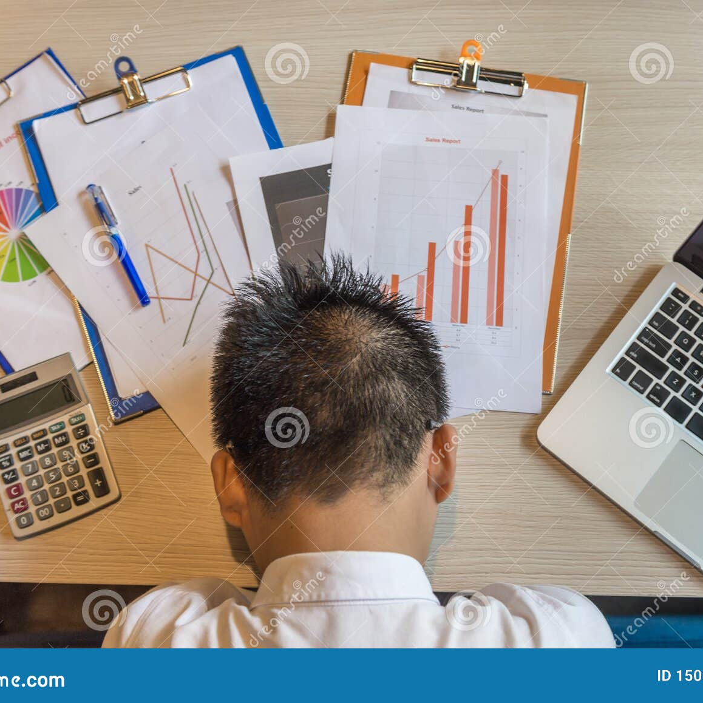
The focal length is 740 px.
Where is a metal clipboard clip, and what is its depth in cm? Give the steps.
Position in the image: (132, 90)
Edges: (75, 108), (188, 71)
Size in pixels = √((188 - 75)² + (108 - 71)²) = 119 px
True size ≈ 11.7 cm
Depth = focal length × true size / size in pixels = 740 × 11.7 / 119 = 72.8 cm
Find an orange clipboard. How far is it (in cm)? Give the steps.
Position in the image: (504, 87)
Edges: (438, 60), (551, 392)
Size in pixels = √((551 - 438)² + (392 - 60)²) = 351 px
True size ≈ 35.2 cm
Depth = focal length × true size / size in pixels = 740 × 35.2 / 351 = 74.2 cm
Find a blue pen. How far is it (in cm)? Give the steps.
Position in the image: (118, 241)
Edges: (91, 184), (146, 305)
Size in pixels = √((146 - 91)² + (305 - 184)²) = 133 px
True size ≈ 12.8 cm
Depth = focal length × true size / size in pixels = 740 × 12.8 / 133 = 71.2 cm
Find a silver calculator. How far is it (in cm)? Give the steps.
Position in the image: (43, 447)
Edges: (18, 371), (67, 523)
Size in pixels = √((67 - 18)² + (523 - 371)²) = 160 px
True size ≈ 14.7 cm
Depth = focal length × true size / size in pixels = 740 × 14.7 / 160 = 68.0 cm
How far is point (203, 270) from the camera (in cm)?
71.5
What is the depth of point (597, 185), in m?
0.736
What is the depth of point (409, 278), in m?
0.716
